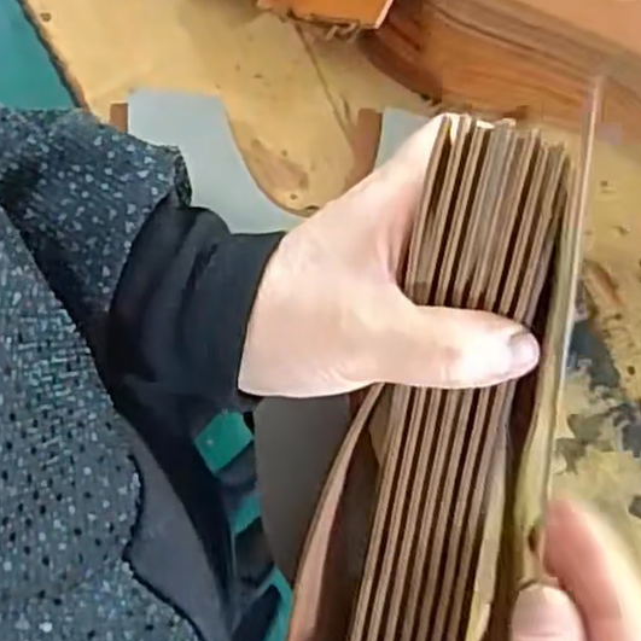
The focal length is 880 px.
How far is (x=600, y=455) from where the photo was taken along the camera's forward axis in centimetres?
39.8

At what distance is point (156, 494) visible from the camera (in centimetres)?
26.1

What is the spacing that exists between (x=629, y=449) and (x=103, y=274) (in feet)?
0.798

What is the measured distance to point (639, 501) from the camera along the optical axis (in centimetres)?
39.8

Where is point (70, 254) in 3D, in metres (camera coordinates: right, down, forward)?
(-0.084, -0.023, 0.287)

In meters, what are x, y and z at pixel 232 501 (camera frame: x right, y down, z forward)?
(-0.052, 0.102, 0.513)

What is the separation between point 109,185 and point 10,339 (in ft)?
0.304

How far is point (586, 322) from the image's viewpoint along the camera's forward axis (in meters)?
0.403

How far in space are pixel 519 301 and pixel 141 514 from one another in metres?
0.127

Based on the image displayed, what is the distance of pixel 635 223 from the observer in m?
0.412

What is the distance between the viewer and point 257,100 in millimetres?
399

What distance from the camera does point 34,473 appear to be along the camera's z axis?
221mm

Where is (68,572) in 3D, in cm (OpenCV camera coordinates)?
(-6.4, 6.3, 22.4)

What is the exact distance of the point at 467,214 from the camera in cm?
26.2

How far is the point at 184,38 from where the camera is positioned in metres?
0.400
